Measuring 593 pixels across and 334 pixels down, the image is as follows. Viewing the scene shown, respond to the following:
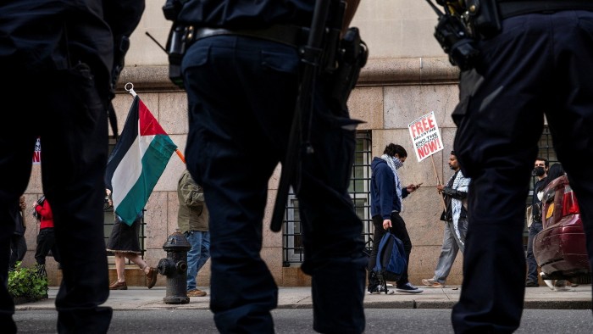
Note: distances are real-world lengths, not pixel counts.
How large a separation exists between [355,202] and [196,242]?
3.79m

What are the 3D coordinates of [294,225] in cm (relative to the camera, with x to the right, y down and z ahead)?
(-3, 94, 1496)

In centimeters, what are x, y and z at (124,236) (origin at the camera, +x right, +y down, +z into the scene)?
(-235, 94, 1280)

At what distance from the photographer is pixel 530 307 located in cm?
983

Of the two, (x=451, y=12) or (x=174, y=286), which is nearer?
(x=451, y=12)

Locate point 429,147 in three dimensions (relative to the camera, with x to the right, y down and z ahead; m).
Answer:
(1.91, -0.27, 13.48)

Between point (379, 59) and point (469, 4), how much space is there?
37.8 ft

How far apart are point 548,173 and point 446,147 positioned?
1981 millimetres

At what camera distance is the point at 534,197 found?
511 inches

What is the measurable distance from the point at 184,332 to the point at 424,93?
29.6 ft

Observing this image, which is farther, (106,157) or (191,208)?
(191,208)

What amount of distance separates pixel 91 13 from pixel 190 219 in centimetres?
862

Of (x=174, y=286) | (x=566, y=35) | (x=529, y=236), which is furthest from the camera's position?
(x=529, y=236)

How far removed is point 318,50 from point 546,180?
10.1 meters

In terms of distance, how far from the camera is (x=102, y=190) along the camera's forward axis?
3715 millimetres

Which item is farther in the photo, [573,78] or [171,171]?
[171,171]

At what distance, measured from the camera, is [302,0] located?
3256mm

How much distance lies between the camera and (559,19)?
324 cm

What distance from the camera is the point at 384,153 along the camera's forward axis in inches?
521

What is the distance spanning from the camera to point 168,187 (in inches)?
582

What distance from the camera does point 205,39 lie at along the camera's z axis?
326 cm

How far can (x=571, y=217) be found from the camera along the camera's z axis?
9055 millimetres

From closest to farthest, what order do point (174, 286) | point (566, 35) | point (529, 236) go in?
point (566, 35)
point (174, 286)
point (529, 236)
